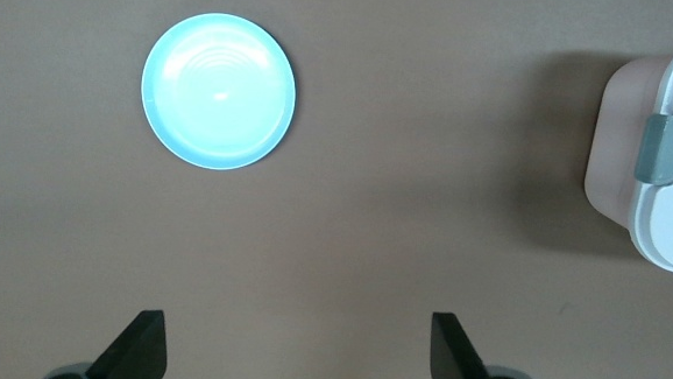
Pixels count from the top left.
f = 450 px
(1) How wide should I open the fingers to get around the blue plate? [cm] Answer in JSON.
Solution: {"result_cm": 18.6}
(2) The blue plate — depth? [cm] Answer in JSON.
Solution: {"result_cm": 55.3}
